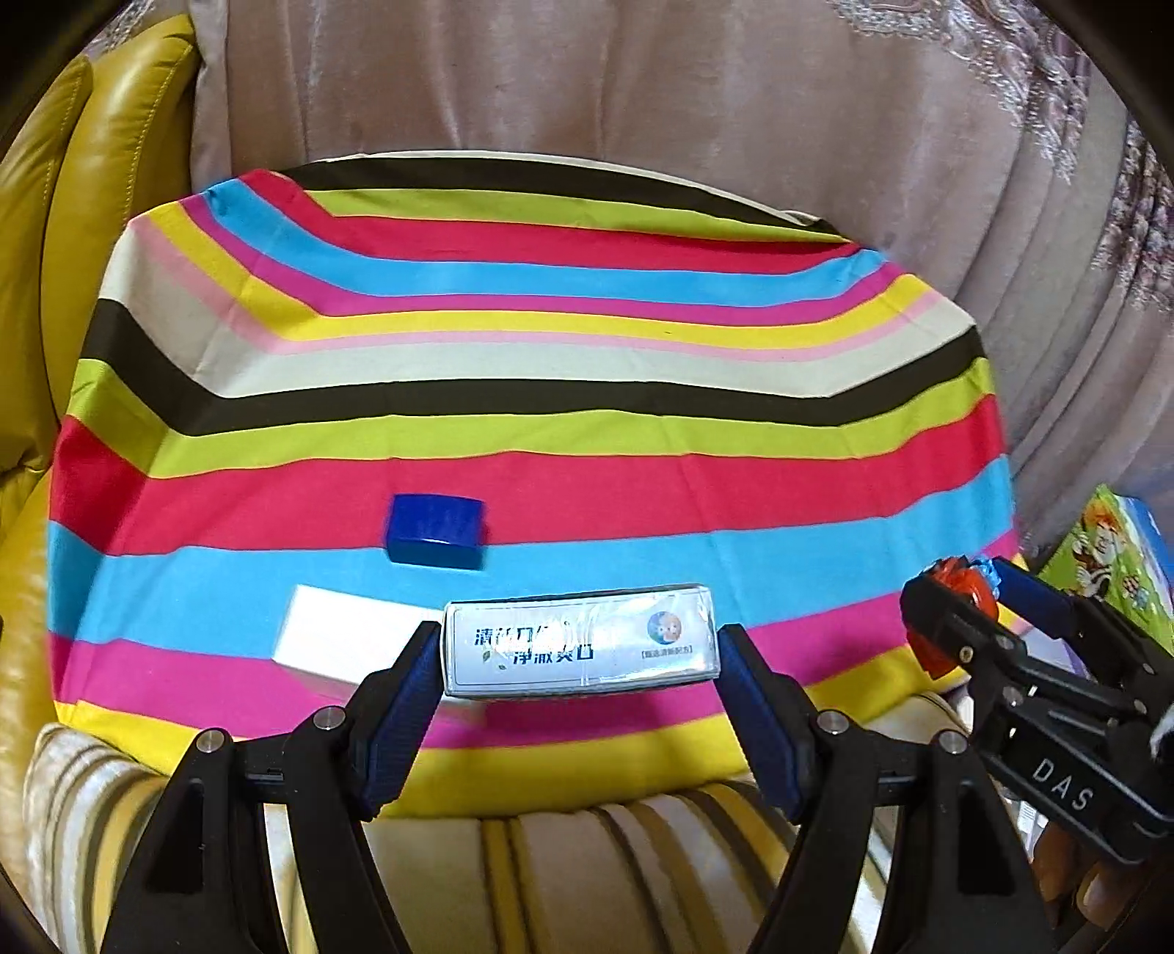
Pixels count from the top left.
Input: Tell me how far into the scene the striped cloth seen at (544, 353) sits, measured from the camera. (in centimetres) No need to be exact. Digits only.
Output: 37
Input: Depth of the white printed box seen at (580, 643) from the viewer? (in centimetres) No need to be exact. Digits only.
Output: 10
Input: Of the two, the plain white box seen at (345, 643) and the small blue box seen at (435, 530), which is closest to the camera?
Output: plain white box
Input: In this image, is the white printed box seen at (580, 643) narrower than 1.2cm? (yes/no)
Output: no
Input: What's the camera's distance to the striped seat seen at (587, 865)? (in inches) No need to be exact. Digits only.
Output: 4
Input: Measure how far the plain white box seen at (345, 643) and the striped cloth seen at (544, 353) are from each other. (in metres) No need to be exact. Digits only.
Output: 0.29
